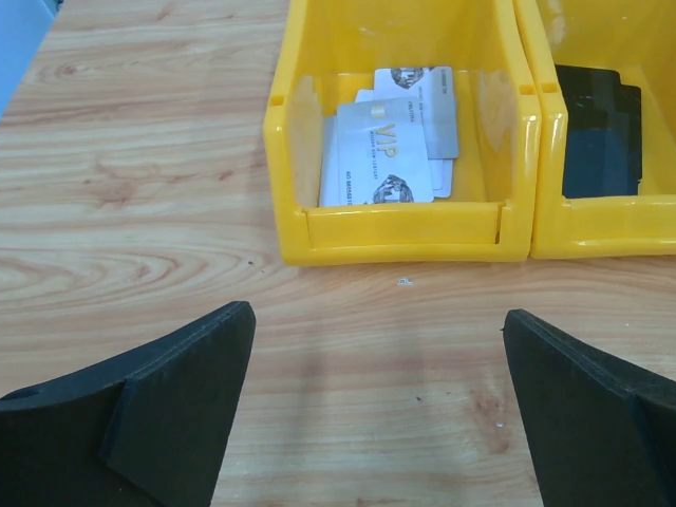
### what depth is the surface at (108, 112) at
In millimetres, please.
roughly 339 millimetres

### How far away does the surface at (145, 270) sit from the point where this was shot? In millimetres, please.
roughly 265 millimetres

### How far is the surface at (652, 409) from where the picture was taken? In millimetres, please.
roughly 68 millimetres

